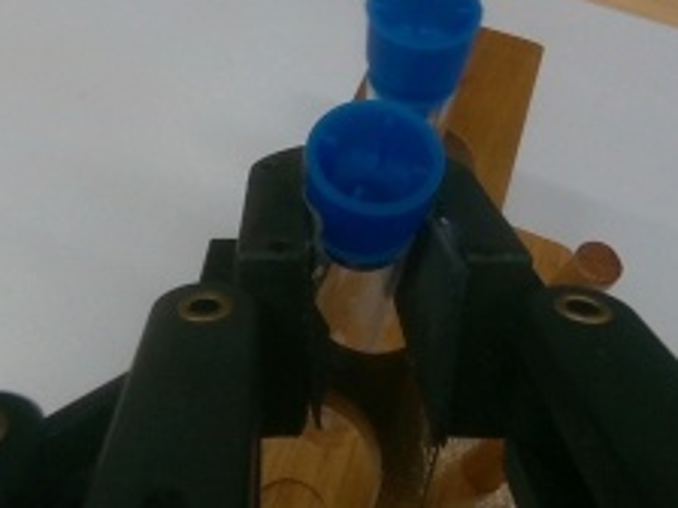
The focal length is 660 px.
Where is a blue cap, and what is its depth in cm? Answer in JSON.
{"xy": [373, 149], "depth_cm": 8.1}
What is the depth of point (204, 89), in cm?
25.4
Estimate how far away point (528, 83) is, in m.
0.143
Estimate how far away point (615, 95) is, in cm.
26.1
